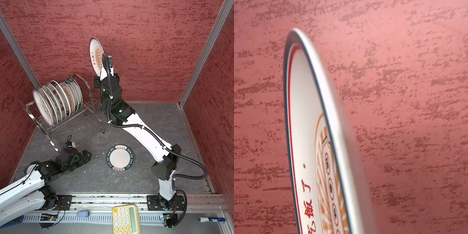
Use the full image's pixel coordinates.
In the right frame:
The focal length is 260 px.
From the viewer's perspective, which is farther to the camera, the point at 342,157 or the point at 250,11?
the point at 250,11

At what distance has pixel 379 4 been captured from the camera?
0.390 metres

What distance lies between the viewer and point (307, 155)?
17.9cm

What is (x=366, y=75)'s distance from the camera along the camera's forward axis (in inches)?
15.99

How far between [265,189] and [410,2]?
0.372 meters

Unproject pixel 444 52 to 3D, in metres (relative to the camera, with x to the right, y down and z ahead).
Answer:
(0.134, -0.084, 0.376)

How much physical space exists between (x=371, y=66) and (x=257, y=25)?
0.608ft

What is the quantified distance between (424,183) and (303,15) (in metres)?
0.304

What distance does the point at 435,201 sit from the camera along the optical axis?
0.406 m

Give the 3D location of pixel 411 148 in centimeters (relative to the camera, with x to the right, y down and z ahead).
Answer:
(9.6, 4.7, 40.3)

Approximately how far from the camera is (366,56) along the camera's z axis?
403 mm

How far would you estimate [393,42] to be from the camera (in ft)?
1.282

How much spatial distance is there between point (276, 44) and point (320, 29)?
7.5 centimetres

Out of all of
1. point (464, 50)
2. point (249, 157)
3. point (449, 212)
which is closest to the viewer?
point (464, 50)

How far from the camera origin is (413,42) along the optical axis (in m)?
0.384

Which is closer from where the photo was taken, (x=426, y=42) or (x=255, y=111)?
(x=426, y=42)

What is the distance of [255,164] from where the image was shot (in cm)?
47.5
